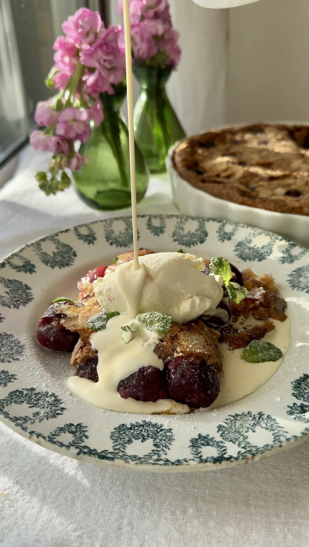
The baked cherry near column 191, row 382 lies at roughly 39.4 cm from the camera.
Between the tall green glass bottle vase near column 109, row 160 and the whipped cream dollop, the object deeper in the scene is the tall green glass bottle vase.
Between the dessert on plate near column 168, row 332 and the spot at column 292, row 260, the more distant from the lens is the spot at column 292, row 260.
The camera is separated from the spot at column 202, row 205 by 56.8 cm.
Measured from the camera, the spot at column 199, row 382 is 39.3 cm away.
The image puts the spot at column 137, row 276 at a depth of 43.7 cm.
